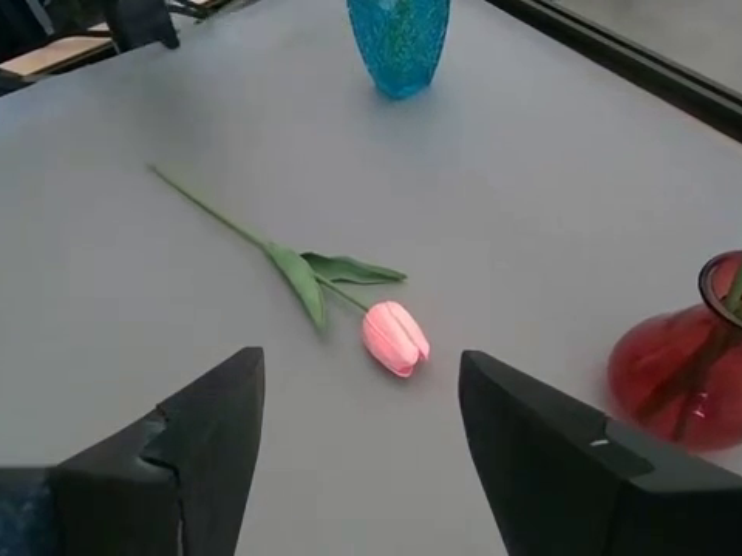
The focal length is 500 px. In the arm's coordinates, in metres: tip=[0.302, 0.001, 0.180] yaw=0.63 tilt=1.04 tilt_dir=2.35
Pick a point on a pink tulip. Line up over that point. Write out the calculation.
Pink tulip: pixel (394, 339)
Where the gripper would land: (432, 537)
Offset right in the image ~ -0.007 m
Offset up in the image ~ 0.103 m
Image right, in the arm's axes = (cos(yaw), sin(yaw)) = (cos(0.63), sin(0.63)) = (0.808, 0.589)
Image up, in the arm's axes = (-sin(yaw), cos(yaw)) = (-0.589, 0.808)
Move = offset right * image right + offset up * image up = -0.007 * (0.808, 0.589) + 0.103 * (-0.589, 0.808) = (-0.066, 0.079) m
Target = tip + move = (0.302, 0.001) + (-0.066, 0.079) = (0.236, 0.080) m
Length of the move = sqrt((-0.066)**2 + 0.079**2) = 0.103 m
Lined up before the move (within 0.02 m)? 0.103 >= 0.02, so no
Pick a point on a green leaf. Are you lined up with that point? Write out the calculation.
Green leaf: pixel (339, 269)
Where the gripper would land: (432, 537)
Offset right in the image ~ -0.042 m
Offset up in the image ~ 0.177 m
Image right, in the arm's axes = (cos(yaw), sin(yaw)) = (cos(0.63), sin(0.63)) = (0.808, 0.589)
Image up, in the arm's axes = (-sin(yaw), cos(yaw)) = (-0.589, 0.808)
Move = offset right * image right + offset up * image up = -0.042 * (0.808, 0.589) + 0.177 * (-0.589, 0.808) = (-0.138, 0.118) m
Target = tip + move = (0.302, 0.001) + (-0.138, 0.118) = (0.164, 0.119) m
Length of the move = sqrt((-0.138)**2 + 0.118**2) = 0.182 m
Lined up (within 0.02 m)? 0.182 >= 0.02, so no
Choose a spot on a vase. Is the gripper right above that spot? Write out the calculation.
Vase: pixel (693, 362)
Where the gripper would land: (432, 537)
Offset right in the image ~ 0.130 m
Offset up in the image ~ 0.059 m
Image right, in the arm's axes = (cos(yaw), sin(yaw)) = (cos(0.63), sin(0.63)) = (0.808, 0.589)
Image up, in the arm's axes = (-sin(yaw), cos(yaw)) = (-0.589, 0.808)
Move = offset right * image right + offset up * image up = 0.130 * (0.808, 0.589) + 0.059 * (-0.589, 0.808) = (0.070, 0.124) m
Target = tip + move = (0.302, 0.001) + (0.070, 0.124) = (0.372, 0.125) m
Length of the move = sqrt(0.070**2 + 0.124**2) = 0.142 m
Lined up (within 0.02 m)? 0.142 >= 0.02, so no
